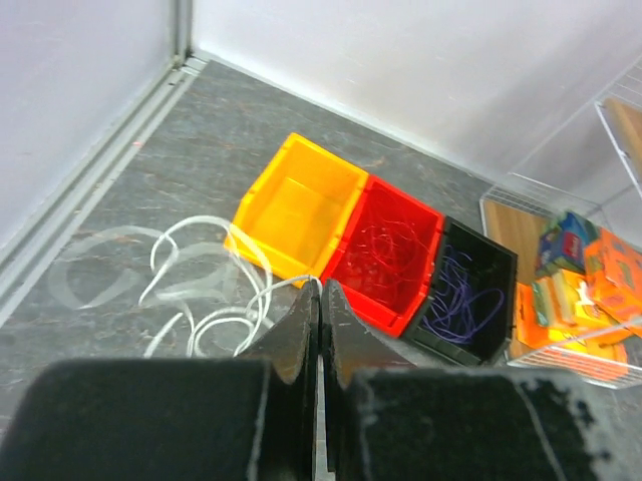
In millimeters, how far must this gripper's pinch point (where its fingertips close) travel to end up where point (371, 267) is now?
386

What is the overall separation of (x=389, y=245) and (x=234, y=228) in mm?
211

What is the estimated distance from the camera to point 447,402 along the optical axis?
0.104 feet

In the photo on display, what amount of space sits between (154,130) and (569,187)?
741 mm

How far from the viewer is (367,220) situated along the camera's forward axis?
53.9 centimetres

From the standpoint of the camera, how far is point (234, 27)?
2.154ft

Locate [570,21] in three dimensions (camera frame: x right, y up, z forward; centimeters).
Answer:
(34.0, 30.8, 54.4)

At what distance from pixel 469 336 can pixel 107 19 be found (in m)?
0.612

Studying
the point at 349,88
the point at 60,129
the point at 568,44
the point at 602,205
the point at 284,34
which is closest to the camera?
the point at 60,129

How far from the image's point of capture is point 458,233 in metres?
0.546

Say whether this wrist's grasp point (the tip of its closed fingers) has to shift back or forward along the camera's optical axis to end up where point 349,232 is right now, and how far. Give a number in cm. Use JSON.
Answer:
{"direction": "forward", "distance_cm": 32.6}

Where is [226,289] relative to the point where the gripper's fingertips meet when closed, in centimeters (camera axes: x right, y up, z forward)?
(-11.9, -3.8, 32.3)

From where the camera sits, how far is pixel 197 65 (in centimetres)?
67.1

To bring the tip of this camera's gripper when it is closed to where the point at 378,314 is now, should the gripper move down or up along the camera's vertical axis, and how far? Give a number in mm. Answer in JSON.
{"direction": "down", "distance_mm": 68}

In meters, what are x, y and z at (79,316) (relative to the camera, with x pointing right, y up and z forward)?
(-0.258, -0.078, 0.406)

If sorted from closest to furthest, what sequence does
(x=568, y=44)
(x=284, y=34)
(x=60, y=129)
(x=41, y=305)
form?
(x=41, y=305) → (x=60, y=129) → (x=568, y=44) → (x=284, y=34)

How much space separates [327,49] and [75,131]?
1.309 feet

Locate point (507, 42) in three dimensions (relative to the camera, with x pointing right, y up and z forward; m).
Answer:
(0.269, 0.297, 0.582)

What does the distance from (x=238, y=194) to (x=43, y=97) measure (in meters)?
0.242

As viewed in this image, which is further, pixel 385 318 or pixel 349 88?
pixel 349 88

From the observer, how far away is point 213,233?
0.504 m

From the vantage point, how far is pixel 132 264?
451mm

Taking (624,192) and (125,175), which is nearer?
(125,175)

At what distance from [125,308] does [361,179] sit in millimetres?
324

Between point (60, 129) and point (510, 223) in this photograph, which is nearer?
point (60, 129)

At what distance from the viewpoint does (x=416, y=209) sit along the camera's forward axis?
1.767 feet

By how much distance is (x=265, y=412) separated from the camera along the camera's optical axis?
3.5 centimetres
